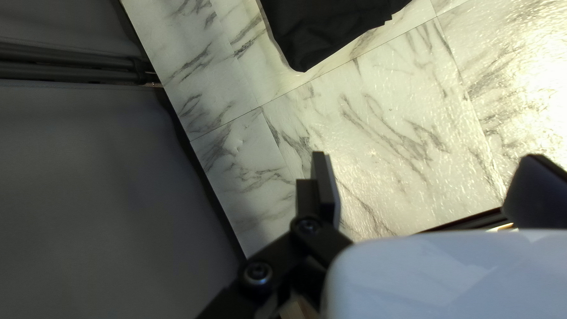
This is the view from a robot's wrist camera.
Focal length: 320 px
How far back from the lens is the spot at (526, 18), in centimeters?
The camera is 44.8 cm from the spot at (526, 18).

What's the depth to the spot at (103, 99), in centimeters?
Its depth is about 50.2 cm.

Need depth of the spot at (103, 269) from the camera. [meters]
It's about 0.386 m away.

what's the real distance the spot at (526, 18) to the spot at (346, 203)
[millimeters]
Somewhere around 370 mm.

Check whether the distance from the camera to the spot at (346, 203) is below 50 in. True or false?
true

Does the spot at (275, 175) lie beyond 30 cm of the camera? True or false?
true

